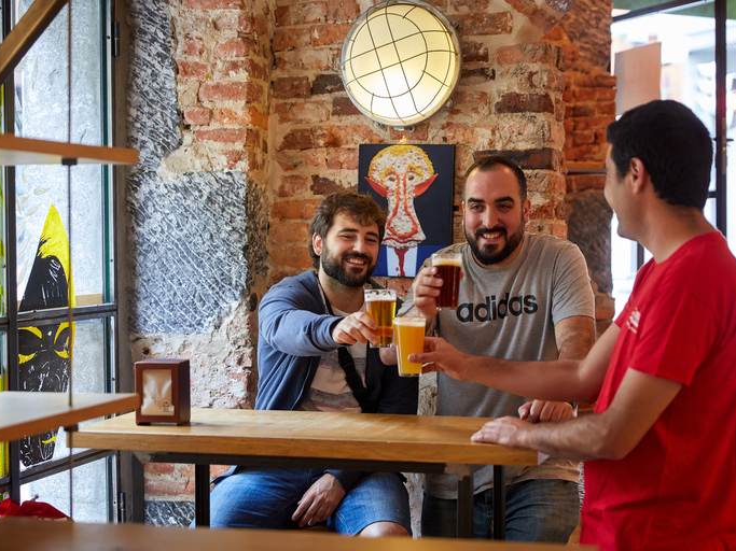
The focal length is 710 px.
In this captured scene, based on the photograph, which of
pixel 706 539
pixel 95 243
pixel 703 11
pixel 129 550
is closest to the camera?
pixel 129 550

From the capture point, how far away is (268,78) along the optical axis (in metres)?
2.84

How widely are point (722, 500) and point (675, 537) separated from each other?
0.12 meters

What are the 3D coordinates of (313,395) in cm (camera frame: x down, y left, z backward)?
(38, 17, -223)

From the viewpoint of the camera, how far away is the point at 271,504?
202 centimetres

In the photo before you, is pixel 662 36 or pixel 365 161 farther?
pixel 662 36

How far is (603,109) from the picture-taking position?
4221 millimetres

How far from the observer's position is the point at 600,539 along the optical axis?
1485mm

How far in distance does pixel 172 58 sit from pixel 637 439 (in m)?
2.18

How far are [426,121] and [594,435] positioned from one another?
5.16 ft

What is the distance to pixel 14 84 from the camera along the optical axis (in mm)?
2152

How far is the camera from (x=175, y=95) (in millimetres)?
2734

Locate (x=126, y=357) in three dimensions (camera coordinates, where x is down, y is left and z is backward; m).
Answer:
(0.32, 0.93, -2.77)

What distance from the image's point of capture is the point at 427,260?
2.48m

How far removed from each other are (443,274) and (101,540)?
1.16 meters

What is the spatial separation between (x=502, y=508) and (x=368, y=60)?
67.0 inches

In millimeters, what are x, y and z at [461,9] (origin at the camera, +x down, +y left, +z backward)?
(-991, -349, -2648)

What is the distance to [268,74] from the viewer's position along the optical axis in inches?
112

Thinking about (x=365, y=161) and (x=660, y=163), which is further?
(x=365, y=161)

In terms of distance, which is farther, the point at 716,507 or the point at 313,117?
the point at 313,117

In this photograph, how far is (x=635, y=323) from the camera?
1.47 metres

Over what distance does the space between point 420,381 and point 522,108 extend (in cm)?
108

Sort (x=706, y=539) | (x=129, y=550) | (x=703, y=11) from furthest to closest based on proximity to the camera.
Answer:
1. (x=703, y=11)
2. (x=706, y=539)
3. (x=129, y=550)
